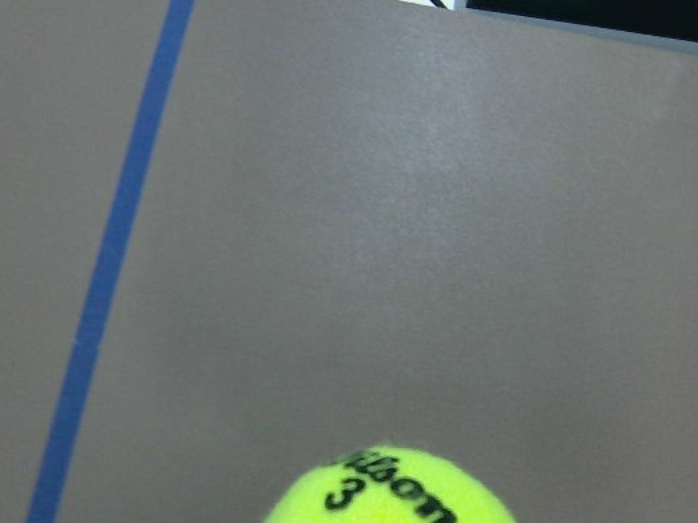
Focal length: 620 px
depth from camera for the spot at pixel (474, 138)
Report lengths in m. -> 0.258
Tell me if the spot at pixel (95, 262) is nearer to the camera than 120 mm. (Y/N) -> N
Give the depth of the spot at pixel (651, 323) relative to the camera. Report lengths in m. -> 0.245
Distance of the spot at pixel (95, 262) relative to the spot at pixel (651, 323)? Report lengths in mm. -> 218
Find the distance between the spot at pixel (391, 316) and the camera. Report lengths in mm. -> 240
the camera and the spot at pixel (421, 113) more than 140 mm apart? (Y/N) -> Y
